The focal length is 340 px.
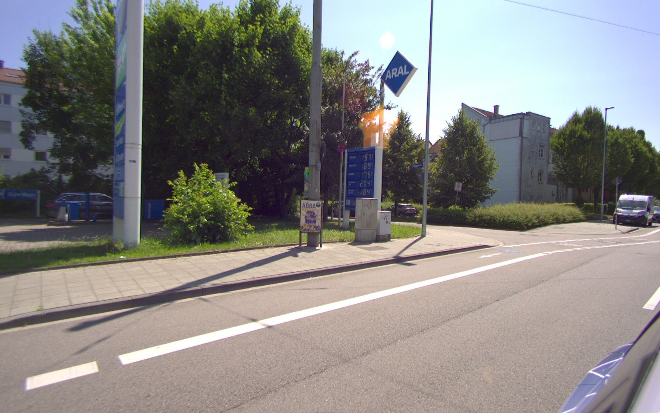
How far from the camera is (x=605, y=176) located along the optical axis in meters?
32.4

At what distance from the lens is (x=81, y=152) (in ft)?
69.2

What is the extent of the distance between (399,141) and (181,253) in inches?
1205

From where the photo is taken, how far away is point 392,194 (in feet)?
124

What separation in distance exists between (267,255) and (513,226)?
18692 mm

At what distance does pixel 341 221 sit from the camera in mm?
16281

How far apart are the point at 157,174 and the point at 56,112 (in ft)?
25.6

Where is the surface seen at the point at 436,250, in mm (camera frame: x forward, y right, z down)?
(10081, 3272, 1363)

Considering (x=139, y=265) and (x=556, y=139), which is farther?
(x=556, y=139)

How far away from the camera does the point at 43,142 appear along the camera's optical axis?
37.7m

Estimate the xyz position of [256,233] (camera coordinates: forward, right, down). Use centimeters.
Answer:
(1118, -226, 97)

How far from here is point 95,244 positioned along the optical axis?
8.77 meters

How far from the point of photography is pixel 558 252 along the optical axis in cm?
1091

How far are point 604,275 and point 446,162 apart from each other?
19913 millimetres

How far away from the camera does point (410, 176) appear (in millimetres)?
33804

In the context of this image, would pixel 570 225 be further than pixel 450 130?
No

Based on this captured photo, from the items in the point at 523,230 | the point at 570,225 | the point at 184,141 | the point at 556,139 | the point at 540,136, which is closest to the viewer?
the point at 184,141

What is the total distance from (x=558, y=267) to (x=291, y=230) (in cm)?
794

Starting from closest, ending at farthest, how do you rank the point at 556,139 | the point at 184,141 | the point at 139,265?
1. the point at 139,265
2. the point at 184,141
3. the point at 556,139

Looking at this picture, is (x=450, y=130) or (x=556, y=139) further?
(x=556, y=139)

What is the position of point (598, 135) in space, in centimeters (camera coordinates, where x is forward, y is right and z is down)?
(3143, 2513, -595)

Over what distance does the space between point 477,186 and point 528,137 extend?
15483mm

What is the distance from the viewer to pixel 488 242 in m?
13.1
